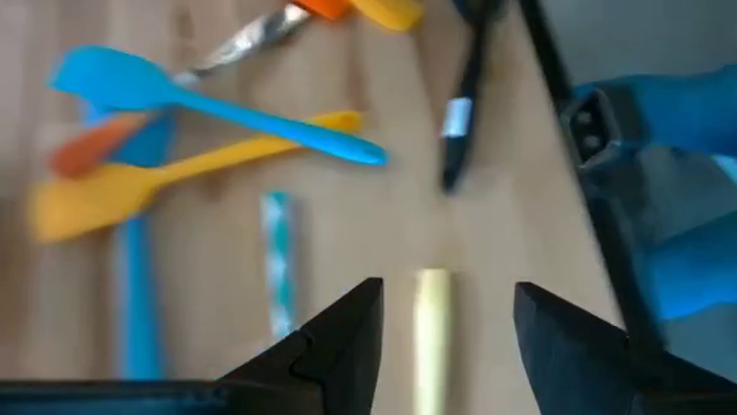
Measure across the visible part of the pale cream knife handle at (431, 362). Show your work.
True size ≈ 1.9 cm
Edge pixels: (415, 362), (447, 362)
Apparent size = 447 - 415 = 32 px
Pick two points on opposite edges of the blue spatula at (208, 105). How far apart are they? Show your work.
True size ≈ 20.7 cm
Edge pixels: (63, 64), (385, 156)
Apparent size = sqrt((385 - 63)^2 + (156 - 64)^2) = 335 px
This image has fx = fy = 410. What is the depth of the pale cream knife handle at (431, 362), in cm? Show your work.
Depth = focal length * true size / apparent size = 410 * 1.9 / 32 = 24.3 cm
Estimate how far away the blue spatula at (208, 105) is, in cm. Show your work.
Depth = focal length * true size / apparent size = 410 * 20.7 / 335 = 25.3 cm
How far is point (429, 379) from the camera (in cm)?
24.8
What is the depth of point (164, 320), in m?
0.25
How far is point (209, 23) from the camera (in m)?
0.31
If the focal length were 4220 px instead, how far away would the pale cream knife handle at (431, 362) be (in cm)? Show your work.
Depth = focal length * true size / apparent size = 4220 * 1.9 / 32 = 250.6 cm
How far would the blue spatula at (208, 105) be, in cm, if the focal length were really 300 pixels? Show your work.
Depth = focal length * true size / apparent size = 300 * 20.7 / 335 = 18.5 cm
